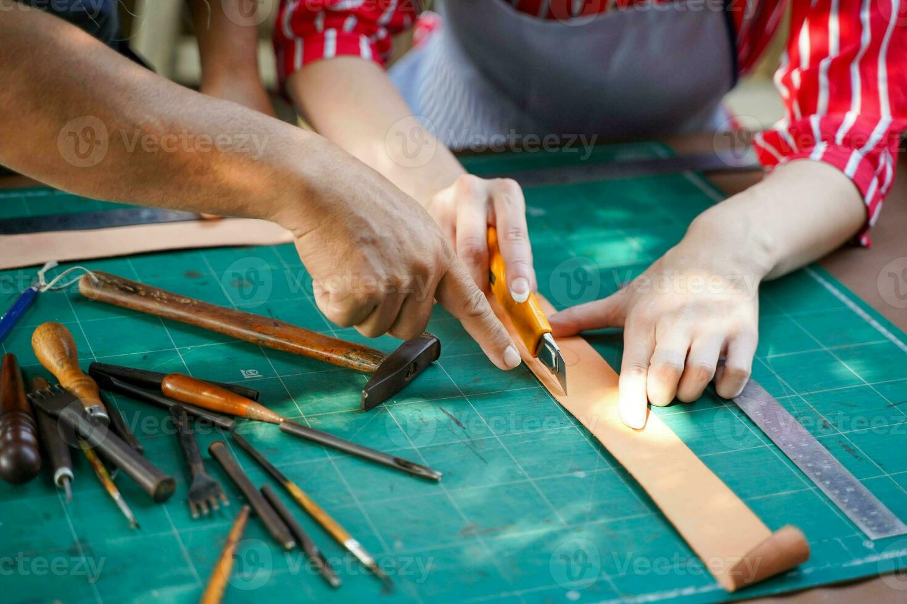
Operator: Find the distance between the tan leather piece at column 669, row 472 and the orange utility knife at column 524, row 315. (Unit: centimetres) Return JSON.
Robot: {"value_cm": 17}
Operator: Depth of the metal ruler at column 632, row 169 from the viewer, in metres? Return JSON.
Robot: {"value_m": 1.36}
